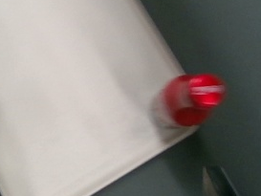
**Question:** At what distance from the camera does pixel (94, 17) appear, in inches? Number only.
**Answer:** 19.6

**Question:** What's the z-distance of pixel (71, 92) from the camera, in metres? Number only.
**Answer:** 0.486

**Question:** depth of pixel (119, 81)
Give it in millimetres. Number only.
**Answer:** 493

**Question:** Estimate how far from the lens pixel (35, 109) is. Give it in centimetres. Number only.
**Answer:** 48.0

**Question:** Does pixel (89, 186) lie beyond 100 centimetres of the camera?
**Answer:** No.

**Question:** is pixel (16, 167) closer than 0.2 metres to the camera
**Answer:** No.

